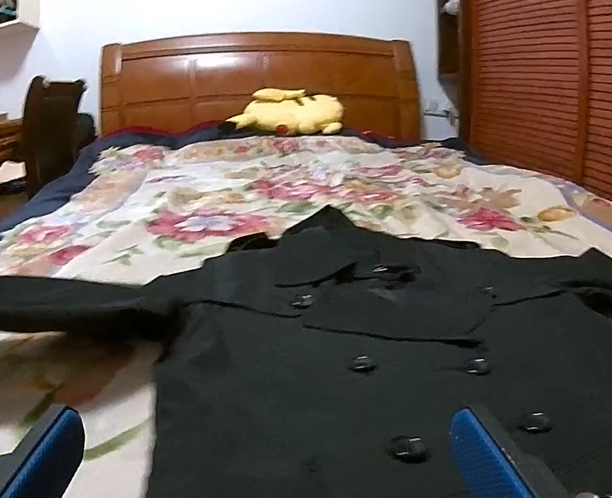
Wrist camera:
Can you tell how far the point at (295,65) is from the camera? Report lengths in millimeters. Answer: 1779 millimeters.
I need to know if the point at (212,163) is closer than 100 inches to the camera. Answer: Yes.
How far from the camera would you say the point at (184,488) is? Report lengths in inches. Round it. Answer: 8 inches.
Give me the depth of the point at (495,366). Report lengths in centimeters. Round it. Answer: 33 centimeters.
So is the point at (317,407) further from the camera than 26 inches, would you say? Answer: No.
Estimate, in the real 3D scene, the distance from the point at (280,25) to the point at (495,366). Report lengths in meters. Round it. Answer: 1.84 meters.
